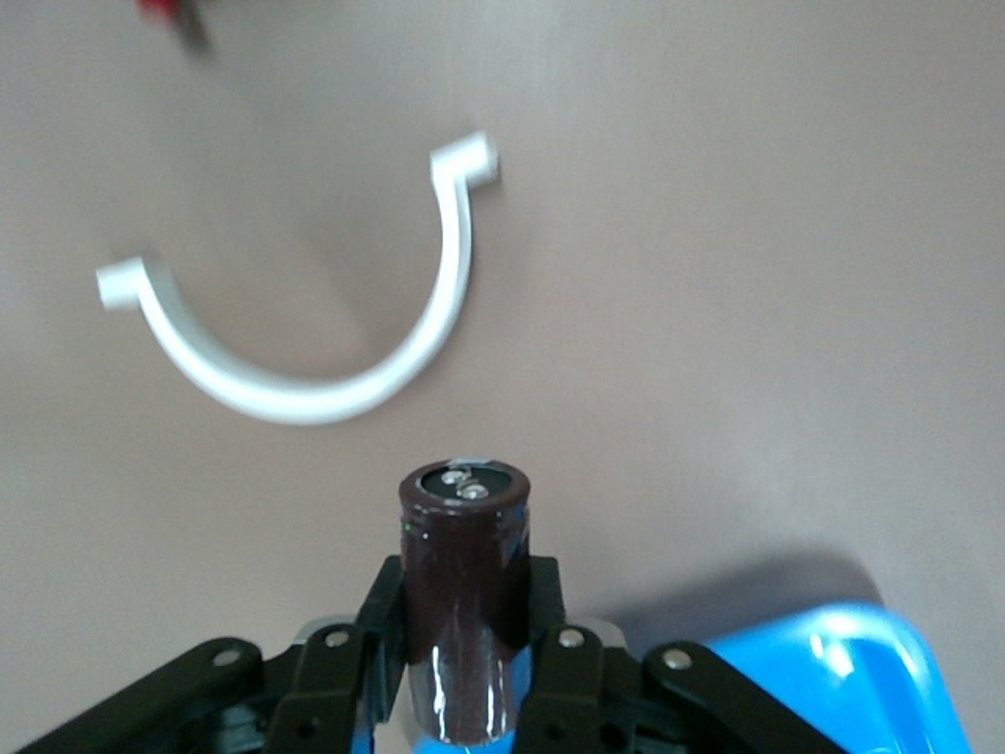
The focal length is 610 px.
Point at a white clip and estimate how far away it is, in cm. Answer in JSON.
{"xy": [305, 402], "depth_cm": 28.6}
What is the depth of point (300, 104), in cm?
28.2
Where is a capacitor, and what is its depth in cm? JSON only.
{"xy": [464, 588], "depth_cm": 13.0}
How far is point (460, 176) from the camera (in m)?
0.265
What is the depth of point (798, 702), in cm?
30.8
